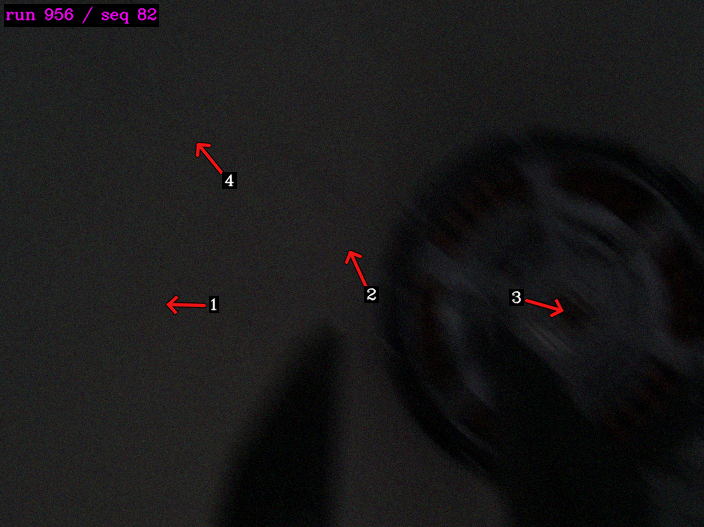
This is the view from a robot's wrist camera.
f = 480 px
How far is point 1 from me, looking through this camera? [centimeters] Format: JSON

{"result_cm": 14.6}

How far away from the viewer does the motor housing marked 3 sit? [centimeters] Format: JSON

{"result_cm": 11.4}

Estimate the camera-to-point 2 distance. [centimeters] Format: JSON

{"result_cm": 15.1}

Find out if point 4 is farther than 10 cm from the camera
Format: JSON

{"result": true}

